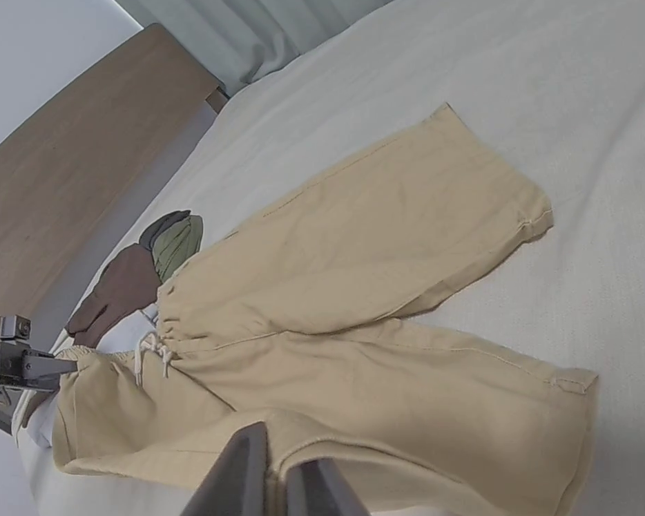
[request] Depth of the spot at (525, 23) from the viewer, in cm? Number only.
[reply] 42.1
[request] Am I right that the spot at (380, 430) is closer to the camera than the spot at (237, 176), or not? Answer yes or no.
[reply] Yes
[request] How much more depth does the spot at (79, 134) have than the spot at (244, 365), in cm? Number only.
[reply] 63.7
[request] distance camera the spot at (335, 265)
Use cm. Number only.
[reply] 32.9
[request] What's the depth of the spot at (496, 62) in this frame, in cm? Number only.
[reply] 40.5
